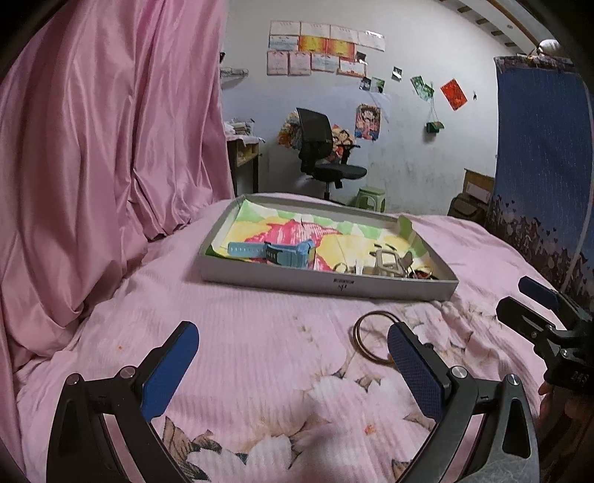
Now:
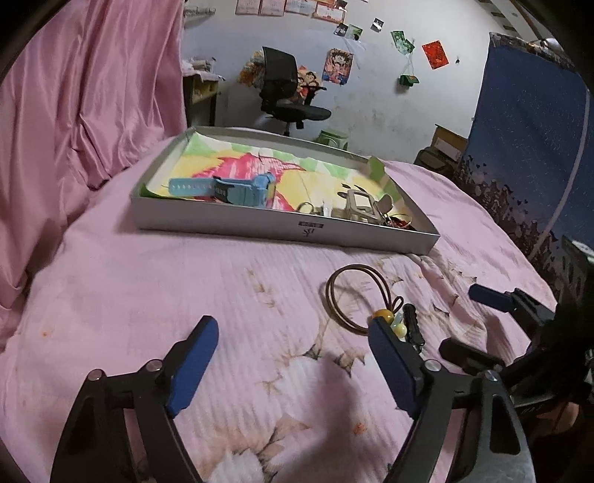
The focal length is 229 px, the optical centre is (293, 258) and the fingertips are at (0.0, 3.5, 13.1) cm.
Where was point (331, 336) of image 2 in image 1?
[355, 364]
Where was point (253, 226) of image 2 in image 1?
[297, 282]
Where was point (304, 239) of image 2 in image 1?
[339, 293]
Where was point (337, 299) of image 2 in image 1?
[363, 338]
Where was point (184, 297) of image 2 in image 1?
[243, 333]
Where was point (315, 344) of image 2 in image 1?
[341, 369]
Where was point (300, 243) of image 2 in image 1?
[335, 297]
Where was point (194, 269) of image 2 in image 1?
[251, 313]
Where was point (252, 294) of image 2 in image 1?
[295, 332]
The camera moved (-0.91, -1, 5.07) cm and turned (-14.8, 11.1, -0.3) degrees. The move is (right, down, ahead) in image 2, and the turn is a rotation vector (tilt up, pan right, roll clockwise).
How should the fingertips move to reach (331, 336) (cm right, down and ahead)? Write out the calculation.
In image 1: (355, 364)
Lens distortion: too large to triangulate
Depth ≈ 13.7 cm
Right of the camera ≈ 2.4 cm
Down from the camera ≈ 4.8 cm
From the fingertips = (right, down, depth) − fingertips = (2.4, 4.8, 13.7) − (0.0, 3.5, 13.1) = (2.4, 1.3, 0.6) cm
Would the fingertips close on that exact spot? maybe
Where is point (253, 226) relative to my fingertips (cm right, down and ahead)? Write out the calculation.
In image 1: (297, 282)
Lens distortion: small
Without the rotation = (297, 282) rotated by (14.8, -11.1, 0.3) degrees = (252, 222)
Shift in y = 222 − 226 = -4 px, too small to triangulate
Depth ≈ 19.2 cm
Right of the camera = (x − centre x) × depth ÷ focal length = (253 − 293) × 19.2 ÷ 229 = -3.4 cm
Down from the camera = (y − centre y) × depth ÷ focal length = (226 − 258) × 19.2 ÷ 229 = -2.7 cm
From the fingertips = (right, down, depth) − fingertips = (-3.4, -2.7, 19.2) − (0.0, 3.5, 13.1) = (-3.4, -6.2, 6.1) cm
Would the fingertips close on that exact spot? no
